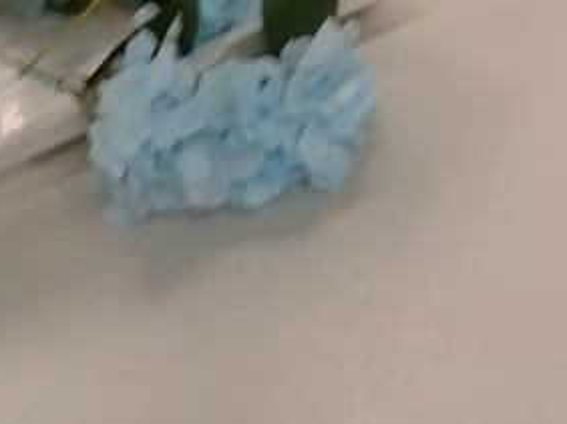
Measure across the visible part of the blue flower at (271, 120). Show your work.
Real size ≈ 18.2 cm
Edges: (92, 128), (369, 116)
Size in pixels = √((369 - 92)² + (128 - 116)²) = 277 px
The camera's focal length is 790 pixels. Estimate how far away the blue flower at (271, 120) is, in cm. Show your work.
Distance from the camera = focal length × real size / size in pixels = 790 × 18.2 / 277 = 51.9 cm
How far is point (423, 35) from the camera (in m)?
0.620
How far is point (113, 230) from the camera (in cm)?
56.9
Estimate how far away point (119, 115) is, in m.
0.481
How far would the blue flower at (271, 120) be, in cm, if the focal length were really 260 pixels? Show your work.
Distance from the camera = focal length × real size / size in pixels = 260 × 18.2 / 277 = 17.1 cm
